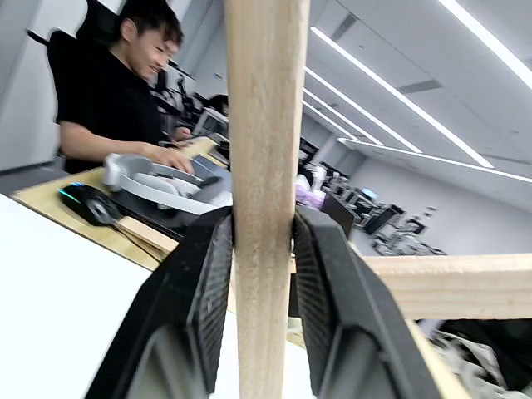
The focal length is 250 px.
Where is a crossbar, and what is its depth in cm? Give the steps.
Position in the image: (465, 288)
Opposite edges: (446, 256), (447, 318)
Apparent size = √((447 − 446)² + (318 − 256)²) = 62 px
Actual size ≈ 2.9 cm
Distance = focal length × actual size / apparent size = 250 × 2.9 / 62 = 11.7 cm
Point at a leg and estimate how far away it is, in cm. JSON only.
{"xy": [262, 125], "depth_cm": 7.9}
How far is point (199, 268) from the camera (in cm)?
6.2
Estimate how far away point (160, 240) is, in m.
0.459
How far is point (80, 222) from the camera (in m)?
0.413
